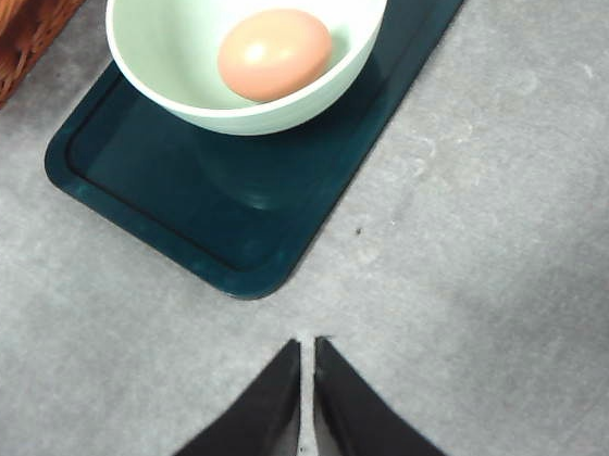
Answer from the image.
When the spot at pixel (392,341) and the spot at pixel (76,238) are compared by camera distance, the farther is the spot at pixel (76,238).
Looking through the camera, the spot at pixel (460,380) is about 22 cm away.
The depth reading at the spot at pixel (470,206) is 24 cm.
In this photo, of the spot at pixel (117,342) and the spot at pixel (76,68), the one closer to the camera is the spot at pixel (117,342).
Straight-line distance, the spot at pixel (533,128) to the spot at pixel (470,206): 5 cm.
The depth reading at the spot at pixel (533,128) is 25 cm.
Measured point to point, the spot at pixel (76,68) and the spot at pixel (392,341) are 25 cm apart.
